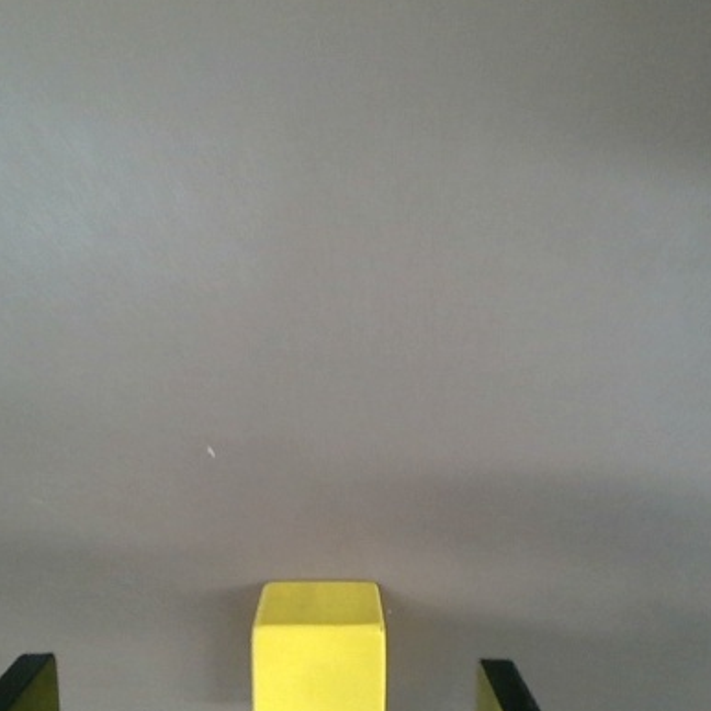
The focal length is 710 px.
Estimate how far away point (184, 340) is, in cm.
29.6
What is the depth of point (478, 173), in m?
0.285
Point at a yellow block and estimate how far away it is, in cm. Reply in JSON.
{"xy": [318, 636], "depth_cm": 26.4}
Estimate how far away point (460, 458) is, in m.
0.300
